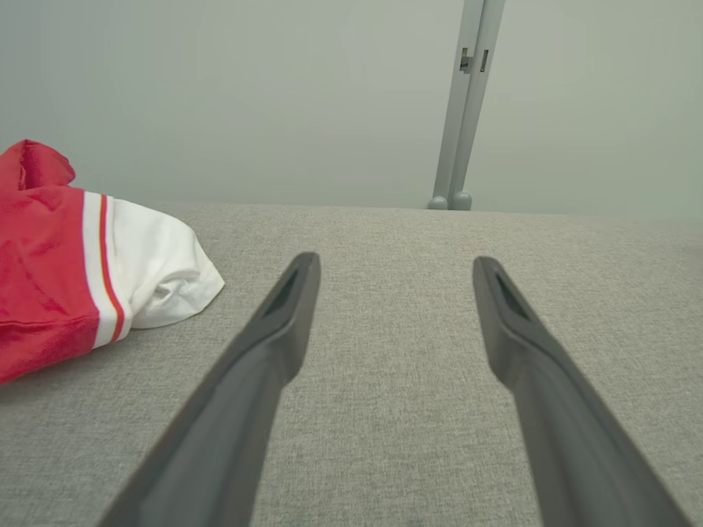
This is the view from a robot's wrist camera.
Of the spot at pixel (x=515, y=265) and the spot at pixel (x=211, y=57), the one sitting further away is the spot at pixel (x=211, y=57).
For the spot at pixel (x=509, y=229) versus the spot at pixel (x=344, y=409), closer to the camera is the spot at pixel (x=344, y=409).
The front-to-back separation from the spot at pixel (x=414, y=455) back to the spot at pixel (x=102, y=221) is 64 millimetres.
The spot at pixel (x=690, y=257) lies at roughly 334 millimetres from the camera.
